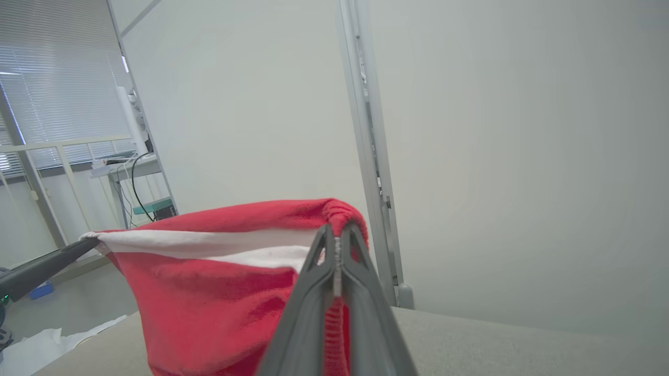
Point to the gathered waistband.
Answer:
[340,219]

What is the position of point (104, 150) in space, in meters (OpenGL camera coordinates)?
(-1.771, 0.437, -1.941)

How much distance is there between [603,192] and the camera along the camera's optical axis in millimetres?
481

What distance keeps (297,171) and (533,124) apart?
0.620m

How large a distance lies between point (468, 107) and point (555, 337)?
1.516 feet

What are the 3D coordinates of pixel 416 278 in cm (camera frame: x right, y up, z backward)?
(22.6, -19.6, -71.2)

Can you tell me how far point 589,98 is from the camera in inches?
18.27

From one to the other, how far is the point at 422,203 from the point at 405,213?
0.053 metres

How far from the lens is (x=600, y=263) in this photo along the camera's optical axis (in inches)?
19.81

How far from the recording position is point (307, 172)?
0.820 metres

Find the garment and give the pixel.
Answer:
(219, 282)

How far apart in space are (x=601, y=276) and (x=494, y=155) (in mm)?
329

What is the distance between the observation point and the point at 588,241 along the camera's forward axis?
507 millimetres

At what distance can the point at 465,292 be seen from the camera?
0.652 metres

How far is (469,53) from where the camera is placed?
548 mm

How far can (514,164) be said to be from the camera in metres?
0.547

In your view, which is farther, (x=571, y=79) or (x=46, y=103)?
(x=46, y=103)

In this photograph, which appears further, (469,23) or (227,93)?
(227,93)

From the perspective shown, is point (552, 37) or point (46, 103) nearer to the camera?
point (552, 37)
